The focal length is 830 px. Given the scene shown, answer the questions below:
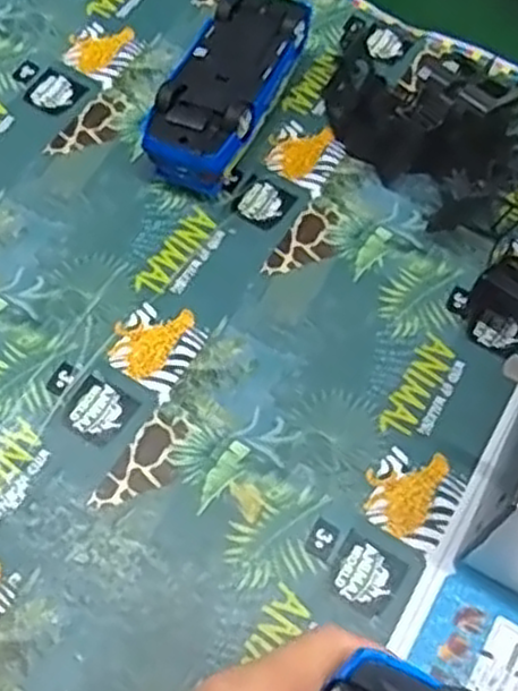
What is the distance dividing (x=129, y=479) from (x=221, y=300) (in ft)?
0.34

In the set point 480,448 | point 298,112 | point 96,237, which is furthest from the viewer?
point 298,112

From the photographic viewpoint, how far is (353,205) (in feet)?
1.50

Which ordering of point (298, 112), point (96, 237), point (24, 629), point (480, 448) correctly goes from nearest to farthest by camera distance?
point (24, 629), point (480, 448), point (96, 237), point (298, 112)

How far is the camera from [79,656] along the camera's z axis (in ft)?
1.12

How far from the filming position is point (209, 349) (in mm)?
409

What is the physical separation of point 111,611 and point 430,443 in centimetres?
16.1

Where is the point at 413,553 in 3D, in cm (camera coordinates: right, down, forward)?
(6.8, 9.1, 36.9)

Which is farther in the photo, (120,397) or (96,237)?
(96,237)

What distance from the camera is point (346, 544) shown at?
1.208 ft

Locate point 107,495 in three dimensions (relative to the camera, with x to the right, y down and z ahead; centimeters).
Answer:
(-6.7, 6.6, 37.1)

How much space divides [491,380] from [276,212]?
0.472ft

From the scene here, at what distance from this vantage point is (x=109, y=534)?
363mm

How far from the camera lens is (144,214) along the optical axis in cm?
44.4

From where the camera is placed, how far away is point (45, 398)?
1.285ft

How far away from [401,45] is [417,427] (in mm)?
257

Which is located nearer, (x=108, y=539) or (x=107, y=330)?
(x=108, y=539)

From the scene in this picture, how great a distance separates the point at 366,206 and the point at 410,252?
1.43 inches

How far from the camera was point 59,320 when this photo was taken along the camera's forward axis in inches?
16.19

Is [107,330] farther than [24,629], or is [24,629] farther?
[107,330]

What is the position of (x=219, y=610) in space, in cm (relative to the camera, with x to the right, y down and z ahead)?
(-1.6, 11.0, 35.1)

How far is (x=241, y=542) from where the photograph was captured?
365 millimetres

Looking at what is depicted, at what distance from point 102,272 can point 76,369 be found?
0.06 meters
